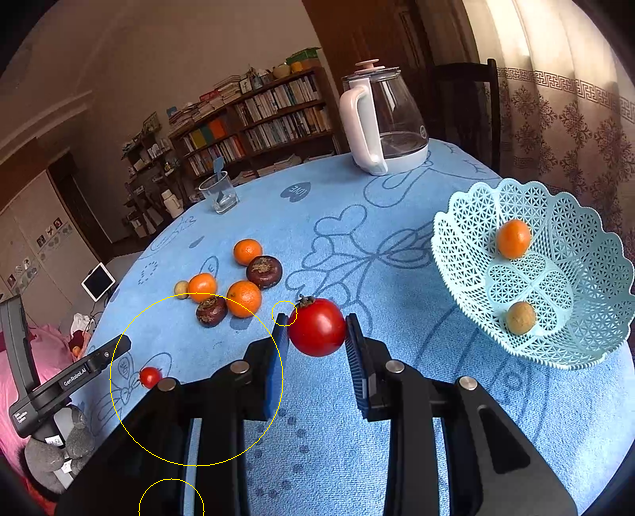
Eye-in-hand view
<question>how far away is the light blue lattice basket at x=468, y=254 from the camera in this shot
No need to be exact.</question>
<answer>0.2 m</answer>
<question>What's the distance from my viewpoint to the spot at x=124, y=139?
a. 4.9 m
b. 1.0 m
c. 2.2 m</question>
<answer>c</answer>
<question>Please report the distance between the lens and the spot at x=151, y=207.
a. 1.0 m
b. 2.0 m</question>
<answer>b</answer>
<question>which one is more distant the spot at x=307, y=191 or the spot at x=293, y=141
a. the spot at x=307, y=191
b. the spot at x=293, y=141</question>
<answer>b</answer>
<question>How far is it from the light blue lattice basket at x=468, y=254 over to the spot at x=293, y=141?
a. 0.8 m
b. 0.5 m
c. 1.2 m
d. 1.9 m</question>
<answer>d</answer>
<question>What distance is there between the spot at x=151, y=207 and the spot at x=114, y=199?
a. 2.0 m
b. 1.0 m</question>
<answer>a</answer>
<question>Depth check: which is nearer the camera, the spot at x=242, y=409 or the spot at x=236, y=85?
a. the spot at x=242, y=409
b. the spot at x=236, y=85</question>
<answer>a</answer>
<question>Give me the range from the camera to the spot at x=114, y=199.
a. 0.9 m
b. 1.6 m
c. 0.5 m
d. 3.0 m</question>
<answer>d</answer>
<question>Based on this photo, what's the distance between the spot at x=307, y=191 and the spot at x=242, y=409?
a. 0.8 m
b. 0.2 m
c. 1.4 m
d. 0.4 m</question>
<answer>d</answer>
